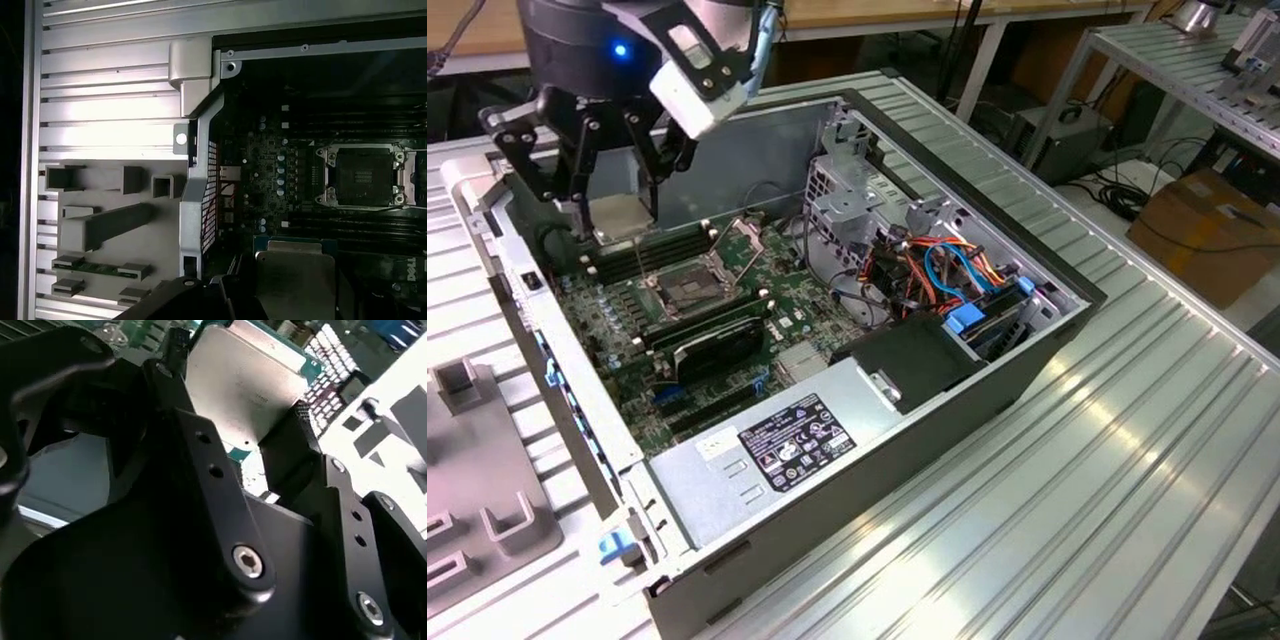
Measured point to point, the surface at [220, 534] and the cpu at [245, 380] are 0.09 m apart.
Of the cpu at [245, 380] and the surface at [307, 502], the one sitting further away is the cpu at [245, 380].
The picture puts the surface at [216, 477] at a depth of 0.08 m.
